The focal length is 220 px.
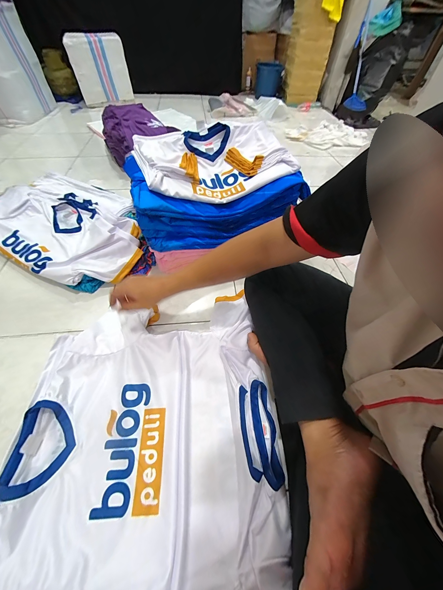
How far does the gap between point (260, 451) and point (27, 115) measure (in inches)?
113.19

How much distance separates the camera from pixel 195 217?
66.8 centimetres

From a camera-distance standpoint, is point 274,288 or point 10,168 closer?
point 274,288

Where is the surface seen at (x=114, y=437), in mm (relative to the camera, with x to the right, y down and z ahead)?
(-232, 309, 480)

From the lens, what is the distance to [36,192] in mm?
918

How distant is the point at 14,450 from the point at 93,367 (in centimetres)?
19.5

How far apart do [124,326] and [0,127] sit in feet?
7.49

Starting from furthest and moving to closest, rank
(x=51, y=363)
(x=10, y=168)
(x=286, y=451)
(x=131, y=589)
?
(x=10, y=168)
(x=51, y=363)
(x=286, y=451)
(x=131, y=589)

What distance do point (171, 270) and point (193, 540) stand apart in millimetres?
660

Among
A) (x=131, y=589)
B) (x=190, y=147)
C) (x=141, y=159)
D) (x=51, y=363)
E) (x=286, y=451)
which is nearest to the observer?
(x=131, y=589)

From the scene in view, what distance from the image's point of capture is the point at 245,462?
0.44 meters

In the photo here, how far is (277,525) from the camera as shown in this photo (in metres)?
0.39

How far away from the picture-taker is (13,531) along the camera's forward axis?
38.3 centimetres

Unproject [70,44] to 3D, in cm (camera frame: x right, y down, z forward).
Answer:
(-119.0, -196.9, 174.4)

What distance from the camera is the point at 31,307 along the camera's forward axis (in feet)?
2.25

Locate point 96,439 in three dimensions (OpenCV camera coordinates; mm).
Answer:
(-269, 312, 478)

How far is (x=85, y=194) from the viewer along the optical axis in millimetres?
937

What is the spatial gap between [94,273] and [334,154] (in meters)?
1.84

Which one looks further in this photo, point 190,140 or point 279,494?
point 190,140

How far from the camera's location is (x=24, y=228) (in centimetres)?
84.6

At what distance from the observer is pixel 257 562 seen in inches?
13.84

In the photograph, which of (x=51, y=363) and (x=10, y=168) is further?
(x=10, y=168)

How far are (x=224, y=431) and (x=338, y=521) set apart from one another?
0.25 metres
